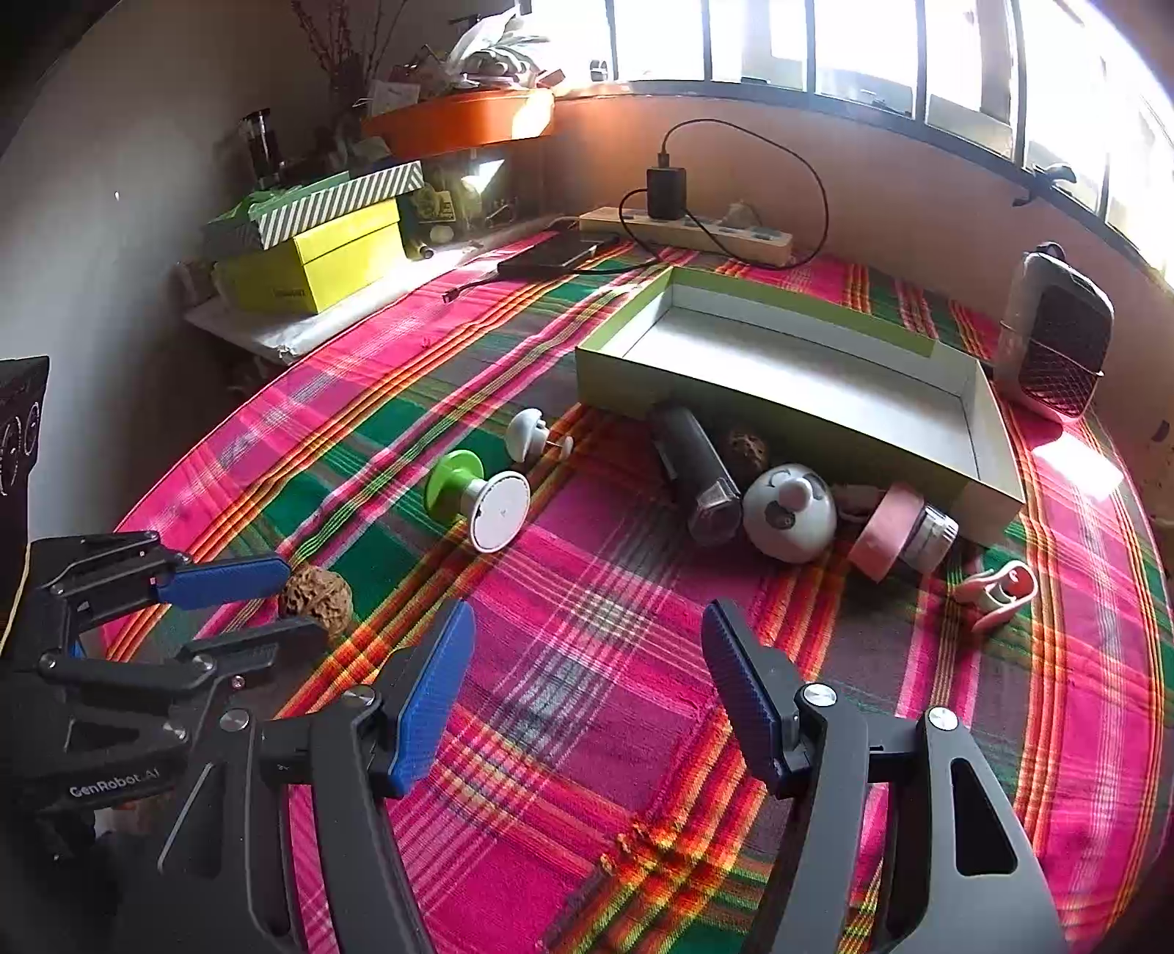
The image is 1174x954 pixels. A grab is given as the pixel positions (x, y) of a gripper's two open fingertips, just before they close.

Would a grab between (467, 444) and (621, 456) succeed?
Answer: Yes

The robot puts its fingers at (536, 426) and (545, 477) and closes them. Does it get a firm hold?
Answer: Yes

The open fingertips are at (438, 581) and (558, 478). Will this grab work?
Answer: Yes

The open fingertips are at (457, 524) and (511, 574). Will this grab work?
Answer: Yes

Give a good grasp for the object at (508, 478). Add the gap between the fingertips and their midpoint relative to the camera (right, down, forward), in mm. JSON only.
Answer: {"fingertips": [[452, 586], [549, 478]], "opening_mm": 64, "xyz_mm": [-32, 14, 179]}

